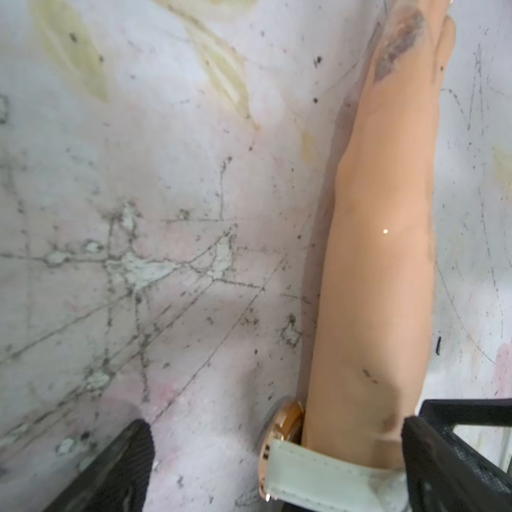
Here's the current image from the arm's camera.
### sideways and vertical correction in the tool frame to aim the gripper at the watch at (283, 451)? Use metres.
The gripper should go 0.002 m right and 0.021 m down.

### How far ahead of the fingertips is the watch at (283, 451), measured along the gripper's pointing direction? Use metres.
0.010 m along the approach axis.

